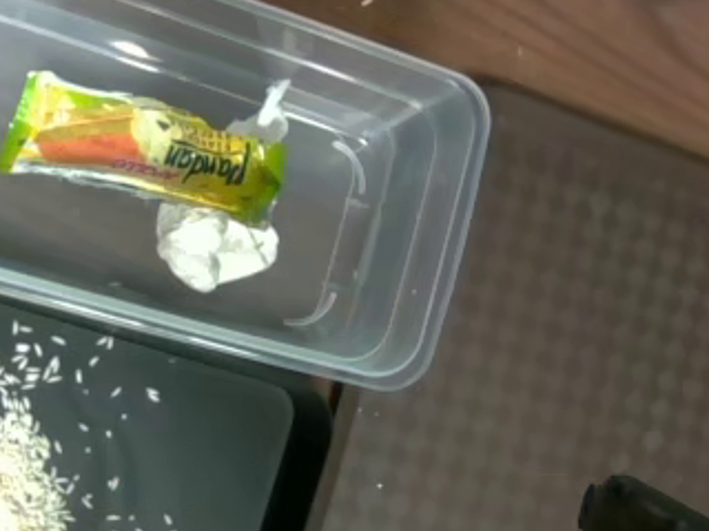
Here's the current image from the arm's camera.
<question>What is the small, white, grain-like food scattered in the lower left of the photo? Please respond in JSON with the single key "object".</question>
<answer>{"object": "rice"}</answer>
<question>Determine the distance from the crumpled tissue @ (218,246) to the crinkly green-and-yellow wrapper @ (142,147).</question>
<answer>58mm</answer>
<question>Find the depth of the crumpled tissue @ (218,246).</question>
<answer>338mm</answer>
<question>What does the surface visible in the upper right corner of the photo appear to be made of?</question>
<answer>The surface in the upper right corner appears to be made of brown wood.</answer>
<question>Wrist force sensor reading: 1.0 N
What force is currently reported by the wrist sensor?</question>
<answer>1.0 N</answer>
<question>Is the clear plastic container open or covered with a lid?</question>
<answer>Open, without a lid</answer>
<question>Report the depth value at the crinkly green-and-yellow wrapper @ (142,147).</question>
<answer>324mm</answer>
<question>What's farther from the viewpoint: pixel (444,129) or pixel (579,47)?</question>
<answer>pixel (579,47)</answer>
